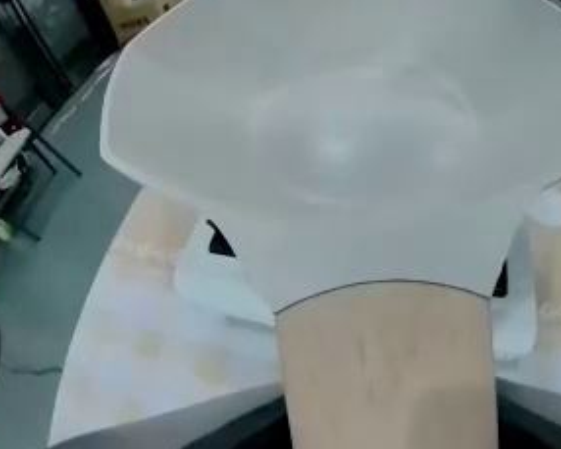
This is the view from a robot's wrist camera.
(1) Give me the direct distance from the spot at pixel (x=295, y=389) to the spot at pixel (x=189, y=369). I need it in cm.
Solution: 19.8
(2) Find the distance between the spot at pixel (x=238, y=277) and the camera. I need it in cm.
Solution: 21.7
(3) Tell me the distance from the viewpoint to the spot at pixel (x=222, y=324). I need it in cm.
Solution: 28.4
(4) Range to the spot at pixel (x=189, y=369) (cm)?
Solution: 27.0
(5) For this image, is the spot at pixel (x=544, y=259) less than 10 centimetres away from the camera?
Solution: No
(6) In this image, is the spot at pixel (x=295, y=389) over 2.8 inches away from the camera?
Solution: Yes
